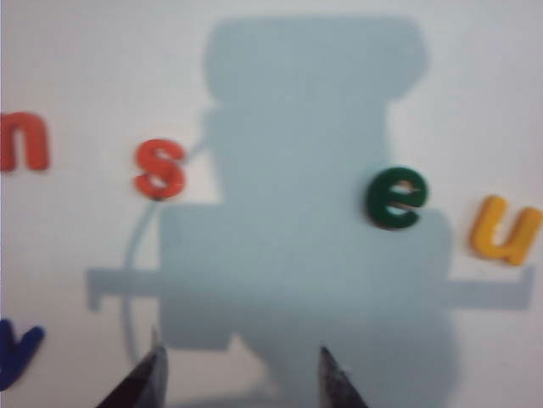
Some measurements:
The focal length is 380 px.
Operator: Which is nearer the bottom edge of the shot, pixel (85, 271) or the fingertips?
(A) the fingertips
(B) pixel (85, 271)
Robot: (A)
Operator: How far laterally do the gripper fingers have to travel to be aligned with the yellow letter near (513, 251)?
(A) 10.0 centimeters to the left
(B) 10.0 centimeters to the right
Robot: (B)
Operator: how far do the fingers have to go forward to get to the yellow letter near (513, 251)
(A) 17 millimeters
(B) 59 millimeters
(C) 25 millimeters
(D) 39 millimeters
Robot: (B)
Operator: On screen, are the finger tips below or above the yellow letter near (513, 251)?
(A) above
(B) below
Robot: (B)
